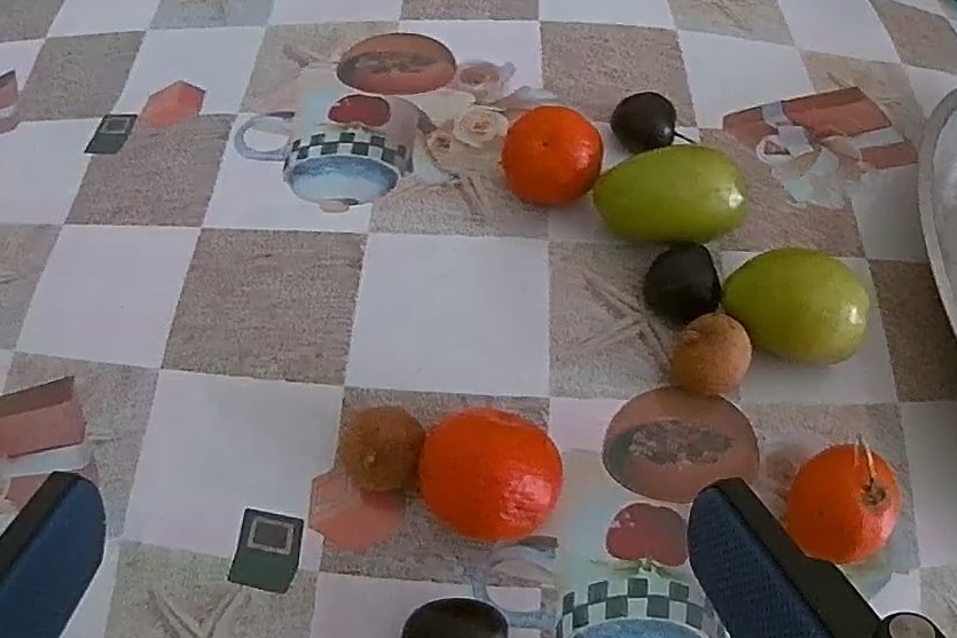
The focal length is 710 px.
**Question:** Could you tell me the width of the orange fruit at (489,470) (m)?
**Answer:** 0.039 metres

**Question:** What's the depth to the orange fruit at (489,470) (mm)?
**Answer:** 177 millimetres

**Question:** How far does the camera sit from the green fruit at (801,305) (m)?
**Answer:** 0.195 metres

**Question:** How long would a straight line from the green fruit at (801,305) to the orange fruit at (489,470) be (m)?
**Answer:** 0.113 metres

